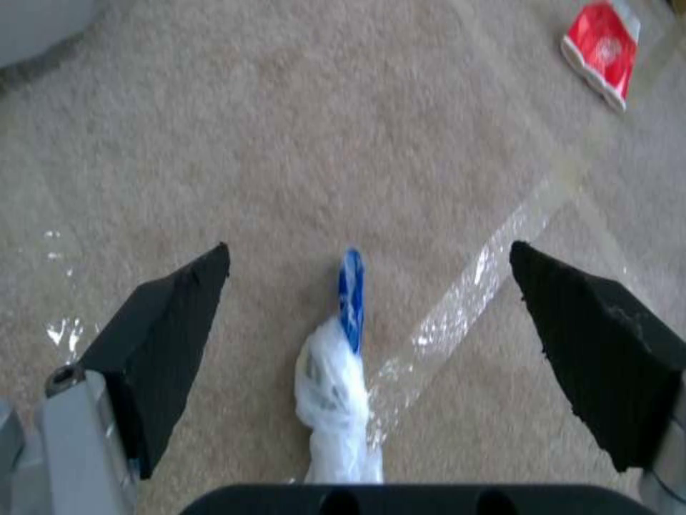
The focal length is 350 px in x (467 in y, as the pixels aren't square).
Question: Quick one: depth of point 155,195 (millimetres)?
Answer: 298 millimetres

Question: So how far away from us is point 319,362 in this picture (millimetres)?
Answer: 275 millimetres

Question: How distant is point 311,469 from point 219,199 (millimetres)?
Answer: 191 millimetres

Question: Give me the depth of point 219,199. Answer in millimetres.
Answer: 318 millimetres

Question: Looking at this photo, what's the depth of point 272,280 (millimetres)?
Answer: 317 millimetres

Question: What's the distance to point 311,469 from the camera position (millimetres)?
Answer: 260 millimetres

